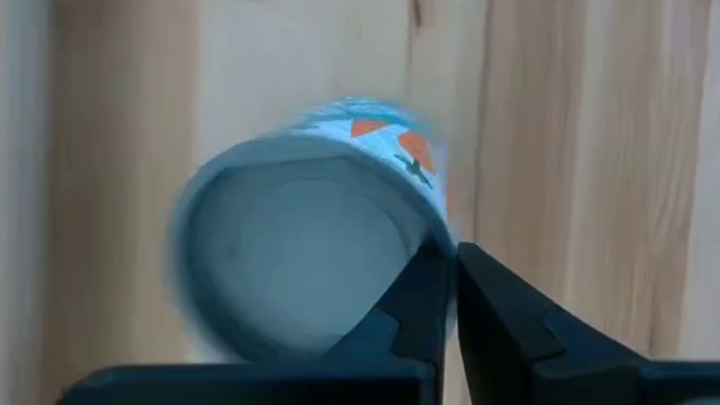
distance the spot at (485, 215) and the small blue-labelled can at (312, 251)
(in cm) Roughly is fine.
7 centimeters
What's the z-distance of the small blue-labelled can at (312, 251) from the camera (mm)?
113 millimeters
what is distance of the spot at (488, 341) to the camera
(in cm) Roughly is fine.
8 centimeters
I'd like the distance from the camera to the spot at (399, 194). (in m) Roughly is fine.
0.11 meters
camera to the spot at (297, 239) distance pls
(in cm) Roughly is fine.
11 centimeters
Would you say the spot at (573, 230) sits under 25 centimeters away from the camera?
Yep
